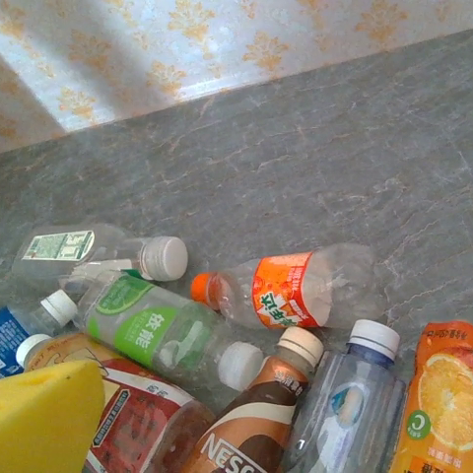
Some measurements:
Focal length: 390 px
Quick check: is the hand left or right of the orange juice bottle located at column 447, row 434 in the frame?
Left.
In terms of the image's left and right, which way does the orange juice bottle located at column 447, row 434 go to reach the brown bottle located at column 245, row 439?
Left.
